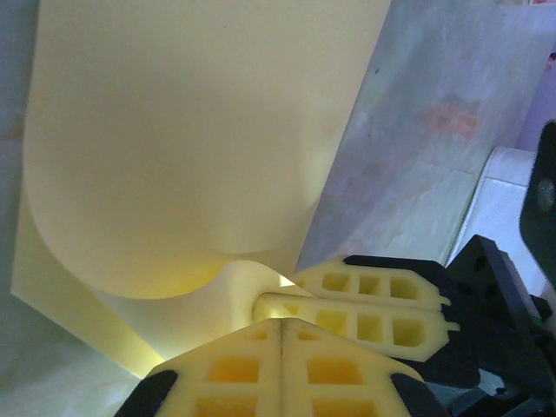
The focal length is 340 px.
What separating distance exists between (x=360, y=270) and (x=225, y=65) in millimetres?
86

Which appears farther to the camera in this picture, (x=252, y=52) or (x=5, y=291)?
(x=252, y=52)

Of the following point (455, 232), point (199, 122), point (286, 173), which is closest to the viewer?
point (199, 122)

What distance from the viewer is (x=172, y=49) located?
7.5 centimetres

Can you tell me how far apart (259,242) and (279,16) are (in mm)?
72

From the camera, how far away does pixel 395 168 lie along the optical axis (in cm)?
19.5

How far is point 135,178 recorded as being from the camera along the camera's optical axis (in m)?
0.079

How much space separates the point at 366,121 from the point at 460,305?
0.274 ft

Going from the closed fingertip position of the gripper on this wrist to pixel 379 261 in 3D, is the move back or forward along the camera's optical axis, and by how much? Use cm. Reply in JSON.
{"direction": "forward", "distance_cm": 3.8}

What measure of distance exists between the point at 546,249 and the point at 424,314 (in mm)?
43

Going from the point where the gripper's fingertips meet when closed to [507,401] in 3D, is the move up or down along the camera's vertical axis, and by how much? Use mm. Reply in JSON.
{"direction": "down", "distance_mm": 27}

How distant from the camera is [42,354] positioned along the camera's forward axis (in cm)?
7.6

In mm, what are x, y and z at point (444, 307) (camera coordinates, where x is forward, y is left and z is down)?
(114, -56, 33)

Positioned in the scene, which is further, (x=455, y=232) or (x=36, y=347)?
(x=455, y=232)

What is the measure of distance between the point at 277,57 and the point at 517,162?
1.274 ft

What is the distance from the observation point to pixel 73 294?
76 millimetres

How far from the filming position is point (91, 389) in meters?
0.088

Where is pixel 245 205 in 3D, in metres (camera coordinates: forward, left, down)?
(0.110, 0.010, -0.001)

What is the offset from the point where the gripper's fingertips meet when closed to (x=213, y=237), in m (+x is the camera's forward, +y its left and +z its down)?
(0.009, 0.021, -0.021)

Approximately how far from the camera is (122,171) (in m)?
0.076

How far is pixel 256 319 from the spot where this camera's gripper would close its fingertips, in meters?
0.030

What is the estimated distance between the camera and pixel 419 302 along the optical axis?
11.6cm

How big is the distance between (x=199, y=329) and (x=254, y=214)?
0.041m

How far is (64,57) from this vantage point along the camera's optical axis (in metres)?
0.061

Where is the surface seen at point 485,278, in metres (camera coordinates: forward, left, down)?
(0.131, -0.080, 0.027)

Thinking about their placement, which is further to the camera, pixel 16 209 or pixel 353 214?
pixel 353 214

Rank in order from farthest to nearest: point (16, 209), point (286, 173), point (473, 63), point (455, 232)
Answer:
point (455, 232) > point (473, 63) > point (286, 173) > point (16, 209)
